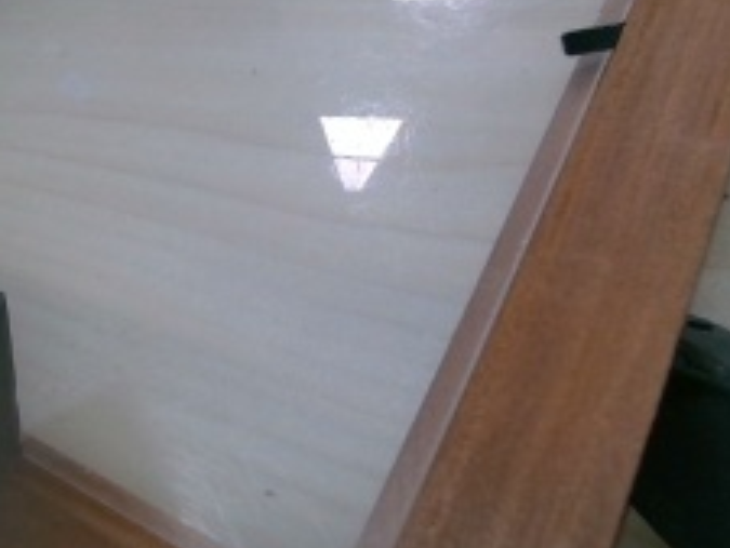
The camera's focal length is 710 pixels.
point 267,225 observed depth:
15.1 cm
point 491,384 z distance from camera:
7.2 cm
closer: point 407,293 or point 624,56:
point 624,56
